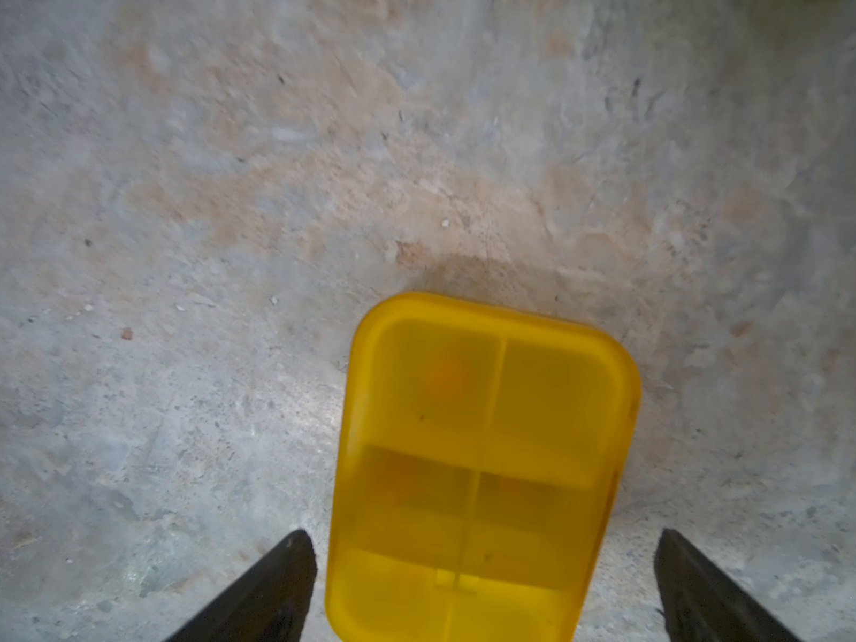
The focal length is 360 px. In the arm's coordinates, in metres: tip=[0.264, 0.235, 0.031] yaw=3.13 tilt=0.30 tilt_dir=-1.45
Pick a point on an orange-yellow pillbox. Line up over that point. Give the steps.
Orange-yellow pillbox: pixel (482, 461)
Going straight down, the gripper lands at: (480, 546)
Error right in the image ≈ 0.001 m
Error up in the image ≈ 0.023 m
Image right, in the arm's axes = (cos(yaw), sin(yaw)) = (cos(3.13), sin(3.13)) = (-1.000, 0.012)
Image up, in the arm's axes = (-sin(yaw), cos(yaw)) = (-0.012, -1.000)
Move = error right × image right + error up × image up = 0.001 × (-1.000, 0.012) + 0.023 × (-0.012, -1.000) = (-0.001, -0.023) m
New position = tip + move = (0.264, 0.235) + (-0.001, -0.023) = (0.263, 0.212) m
Length of the move = √((-0.001)² + (-0.023)²) = 0.023 m
Lined up before moving (within 0.02 m)? 0.023 ≥ 0.02, so no
